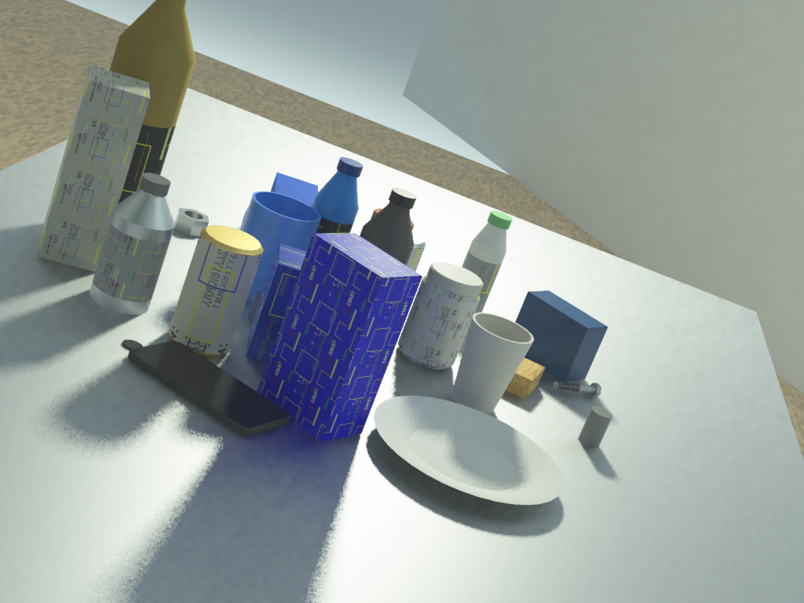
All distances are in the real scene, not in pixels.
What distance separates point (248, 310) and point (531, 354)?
0.387m

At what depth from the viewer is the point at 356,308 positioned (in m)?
1.295

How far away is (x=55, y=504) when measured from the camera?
1.072 meters

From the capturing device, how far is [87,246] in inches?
59.26

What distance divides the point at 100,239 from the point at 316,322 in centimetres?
31.6

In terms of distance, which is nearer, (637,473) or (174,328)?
(174,328)

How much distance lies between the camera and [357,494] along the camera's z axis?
126.2 cm

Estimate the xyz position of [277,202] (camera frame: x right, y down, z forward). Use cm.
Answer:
(-14.8, -11.8, 164.9)

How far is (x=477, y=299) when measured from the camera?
5.239 feet

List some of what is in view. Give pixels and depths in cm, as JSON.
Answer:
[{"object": "bolt", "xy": [580, 388], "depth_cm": 169.5}, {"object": "cup", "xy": [489, 360], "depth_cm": 150.7}]

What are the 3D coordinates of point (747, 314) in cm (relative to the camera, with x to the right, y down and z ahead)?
(58.6, 2.2, 234.5)

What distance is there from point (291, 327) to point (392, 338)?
10.0 centimetres

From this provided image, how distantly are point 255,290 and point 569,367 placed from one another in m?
0.406

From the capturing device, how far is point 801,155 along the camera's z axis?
4.731m

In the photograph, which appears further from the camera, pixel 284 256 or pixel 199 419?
pixel 284 256

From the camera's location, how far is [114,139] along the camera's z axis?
4.802ft

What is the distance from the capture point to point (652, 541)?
1391 mm

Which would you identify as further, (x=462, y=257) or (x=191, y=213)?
(x=462, y=257)
